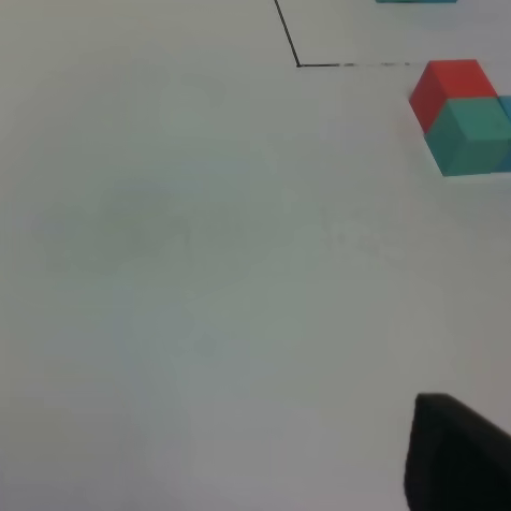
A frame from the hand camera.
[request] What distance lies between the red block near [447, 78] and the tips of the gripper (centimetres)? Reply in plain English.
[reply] The straight-line distance between the gripper tips and the red block near [447, 78] is 43.8cm.
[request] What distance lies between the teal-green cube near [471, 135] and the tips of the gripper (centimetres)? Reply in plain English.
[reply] The straight-line distance between the gripper tips and the teal-green cube near [471, 135] is 40.2cm.
